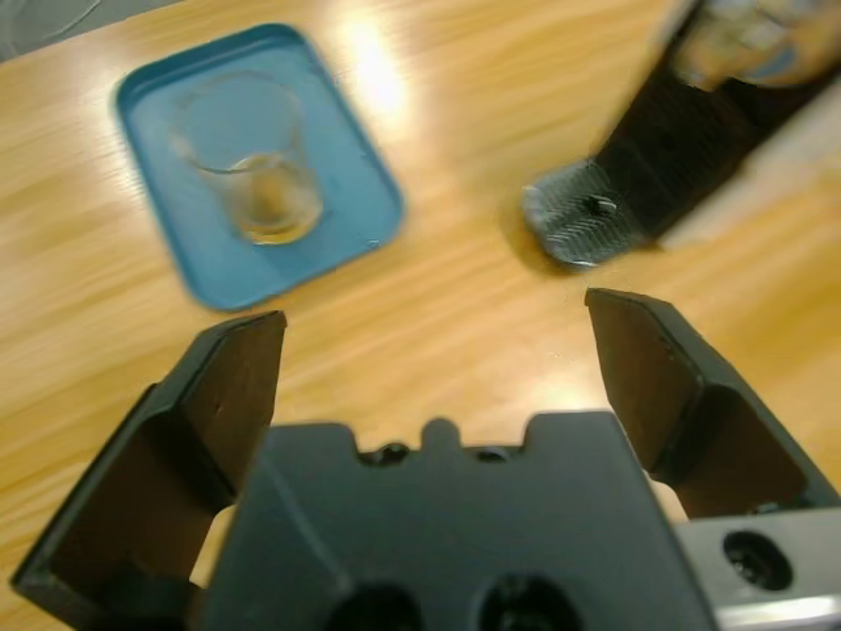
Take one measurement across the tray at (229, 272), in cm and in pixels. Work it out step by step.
Actual span ~ 17.1 cm
Opposite edges: (151, 206), (354, 117)
Span in pixels = sqrt((354 - 151)**2 + (206 - 117)**2) = 222 px
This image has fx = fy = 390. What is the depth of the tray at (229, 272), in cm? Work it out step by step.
Distance = focal length * actual span / span in pixels = 390 * 17.1 / 222 = 30.0 cm
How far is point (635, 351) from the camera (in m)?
0.094
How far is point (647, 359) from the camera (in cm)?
8.9
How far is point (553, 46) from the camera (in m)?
0.369
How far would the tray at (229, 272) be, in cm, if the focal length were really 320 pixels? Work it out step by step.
Distance = focal length * actual span / span in pixels = 320 * 17.1 / 222 = 24.6 cm
